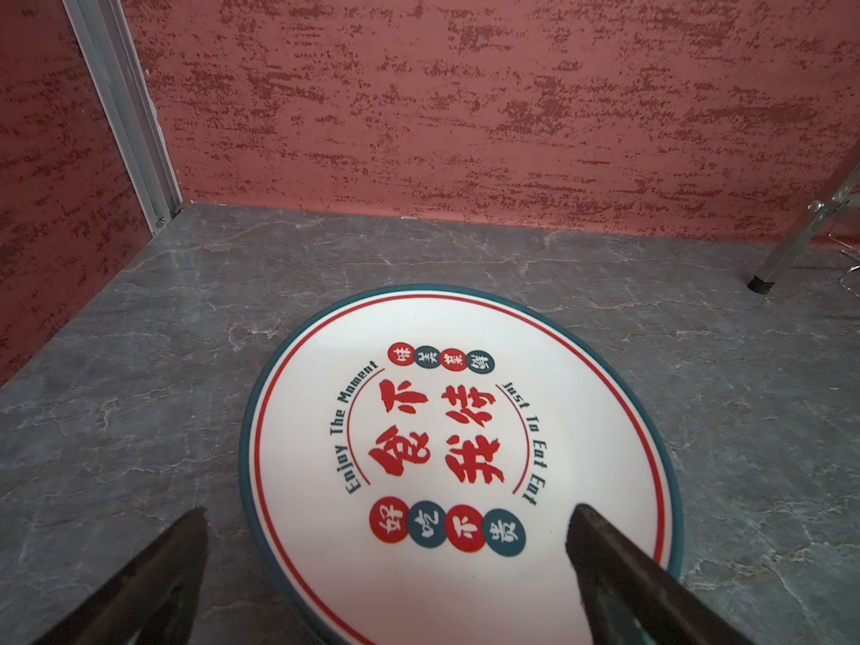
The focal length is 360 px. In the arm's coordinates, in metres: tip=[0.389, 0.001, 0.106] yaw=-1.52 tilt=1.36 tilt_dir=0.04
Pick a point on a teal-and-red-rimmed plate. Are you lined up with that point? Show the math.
Teal-and-red-rimmed plate: pixel (456, 435)
Where the gripper would land if lowered vertically: (380, 600)
Gap right in the picture ≈ 0.040 m
Gap up in the picture ≈ 0.071 m
Picture right, in the arm's axes = (cos(yaw), sin(yaw)) = (cos(-1.52), sin(-1.52)) = (0.051, -0.999)
Picture up, in the arm's axes = (-sin(yaw), cos(yaw)) = (0.999, 0.051)
Move = gap right · picture right + gap up · picture up = 0.040 · (0.051, -0.999) + 0.071 · (0.999, 0.051) = (0.073, -0.036) m
New position = tip + move = (0.389, 0.001) + (0.073, -0.036) = (0.462, -0.035) m
Length of the move = √(0.073² + (-0.036)²) = 0.081 m
Lined up (within 0.02 m)? 0.081 ≥ 0.02, so no
